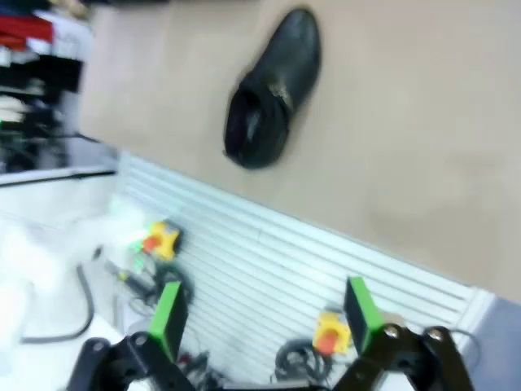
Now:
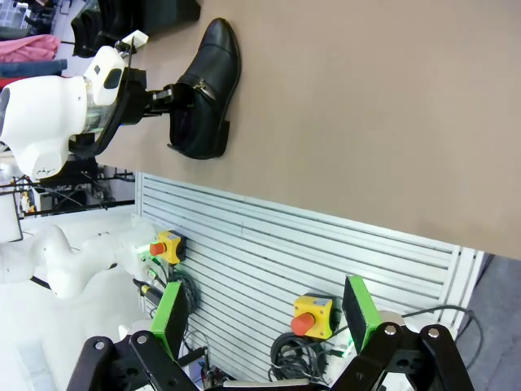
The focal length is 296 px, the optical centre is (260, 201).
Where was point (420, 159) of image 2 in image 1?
[485, 219]
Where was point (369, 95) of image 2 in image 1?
[457, 149]
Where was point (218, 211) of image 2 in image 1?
[230, 209]
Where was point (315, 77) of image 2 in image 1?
[405, 112]
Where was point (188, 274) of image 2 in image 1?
[182, 267]
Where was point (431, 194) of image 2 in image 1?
[486, 250]
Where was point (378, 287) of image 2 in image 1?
[397, 307]
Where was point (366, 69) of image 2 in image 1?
[459, 122]
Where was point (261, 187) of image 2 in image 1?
[319, 211]
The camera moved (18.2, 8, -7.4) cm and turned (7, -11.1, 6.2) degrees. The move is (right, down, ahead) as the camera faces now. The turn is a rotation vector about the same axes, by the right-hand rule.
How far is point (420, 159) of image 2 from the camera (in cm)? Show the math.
Same point in image 1: (485, 219)
Lens distortion: too large to triangulate
Estimated depth ≈ 34.4 cm
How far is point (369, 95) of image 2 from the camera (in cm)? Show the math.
Same point in image 1: (457, 149)
Lens distortion: too large to triangulate
Estimated depth ≈ 37.4 cm
